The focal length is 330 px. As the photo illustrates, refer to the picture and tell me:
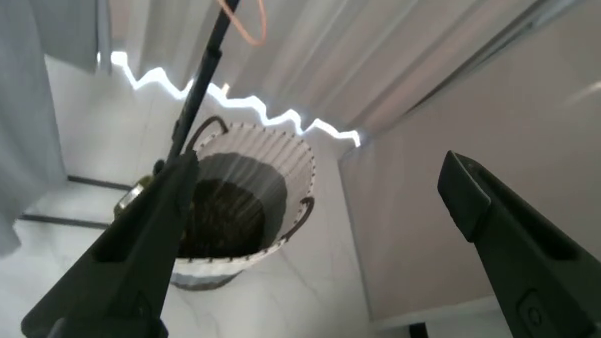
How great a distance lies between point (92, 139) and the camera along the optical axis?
1102mm

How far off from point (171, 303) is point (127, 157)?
52.5 centimetres

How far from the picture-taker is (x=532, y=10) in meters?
1.153

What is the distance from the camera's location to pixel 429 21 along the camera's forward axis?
47.09 inches

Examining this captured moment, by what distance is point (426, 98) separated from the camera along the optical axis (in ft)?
5.024

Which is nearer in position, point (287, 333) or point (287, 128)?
point (287, 333)

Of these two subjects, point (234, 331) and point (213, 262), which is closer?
point (213, 262)

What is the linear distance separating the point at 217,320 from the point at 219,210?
0.376m

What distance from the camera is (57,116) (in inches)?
42.50

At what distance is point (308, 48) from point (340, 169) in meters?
0.651

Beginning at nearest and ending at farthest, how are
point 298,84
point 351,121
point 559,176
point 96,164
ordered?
point 559,176, point 96,164, point 298,84, point 351,121

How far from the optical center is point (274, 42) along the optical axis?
124.2cm

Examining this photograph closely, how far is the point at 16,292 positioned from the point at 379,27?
138.1 cm

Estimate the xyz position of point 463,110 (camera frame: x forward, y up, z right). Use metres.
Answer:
(1.229, 0.222, 0.614)

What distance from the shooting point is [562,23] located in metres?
1.013

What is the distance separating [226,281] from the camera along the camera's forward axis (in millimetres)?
1067

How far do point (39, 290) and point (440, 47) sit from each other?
5.186 feet

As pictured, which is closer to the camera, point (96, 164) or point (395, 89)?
point (96, 164)

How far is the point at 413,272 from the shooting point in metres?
1.236

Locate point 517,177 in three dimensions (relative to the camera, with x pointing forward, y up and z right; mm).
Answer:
(1010, -26, 673)

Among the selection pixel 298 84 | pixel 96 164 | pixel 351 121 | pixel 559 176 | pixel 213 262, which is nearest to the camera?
pixel 213 262

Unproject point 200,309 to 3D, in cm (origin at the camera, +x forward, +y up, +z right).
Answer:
(102.7, -44.9, -32.1)

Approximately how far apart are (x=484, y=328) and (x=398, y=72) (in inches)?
41.62
